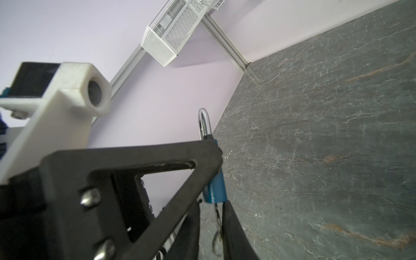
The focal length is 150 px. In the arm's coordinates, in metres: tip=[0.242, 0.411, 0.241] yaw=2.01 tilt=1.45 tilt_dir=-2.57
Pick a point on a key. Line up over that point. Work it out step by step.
Key: pixel (217, 213)
Where the gripper would land: (208, 208)
Offset right in the image ≈ 0.012 m
Offset up in the image ≈ -0.008 m
Image right, in the arm's axes = (cos(yaw), sin(yaw)) = (cos(2.01), sin(2.01)) = (-0.425, 0.905)
Image up, in the arm's axes = (-sin(yaw), cos(yaw)) = (-0.905, -0.425)
Move = offset right × image right + offset up × image up = 0.012 × (-0.425, 0.905) + (-0.008) × (-0.905, -0.425) = (0.002, 0.014) m
Goal = tip + move = (0.242, 0.411) + (0.002, 0.014) = (0.244, 0.425) m
Length of the move = √(0.002² + 0.014²) = 0.014 m
Lined up before moving (within 0.02 m)? 0.014 < 0.02, so yes
